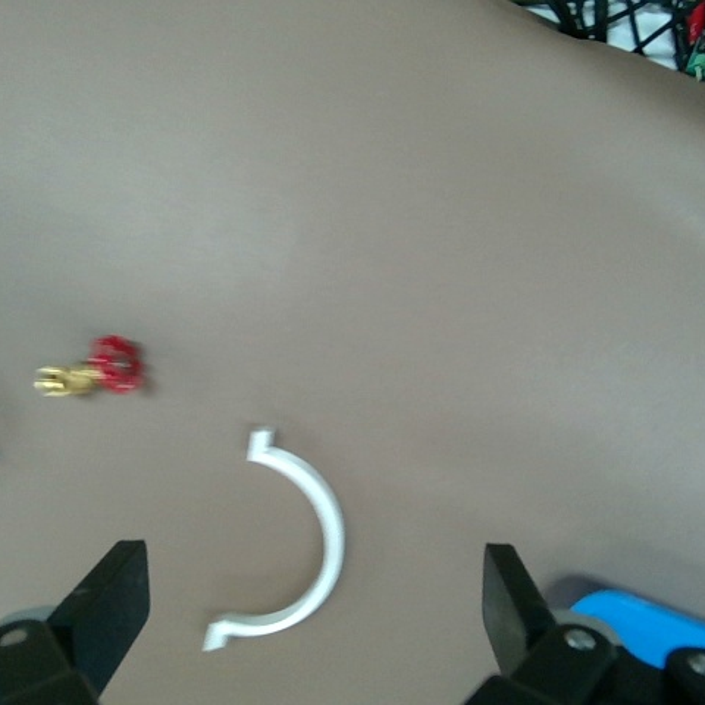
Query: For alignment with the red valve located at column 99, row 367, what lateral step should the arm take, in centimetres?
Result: 19.7 to the left
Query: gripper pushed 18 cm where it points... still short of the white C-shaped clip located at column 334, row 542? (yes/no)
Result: Yes.
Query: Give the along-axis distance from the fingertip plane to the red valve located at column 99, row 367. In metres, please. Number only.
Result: 0.305
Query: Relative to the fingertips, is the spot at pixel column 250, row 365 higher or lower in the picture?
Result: Higher.
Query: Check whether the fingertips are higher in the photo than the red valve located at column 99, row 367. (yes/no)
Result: No.
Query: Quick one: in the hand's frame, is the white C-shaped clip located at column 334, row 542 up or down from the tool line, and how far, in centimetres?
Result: 12.2 down
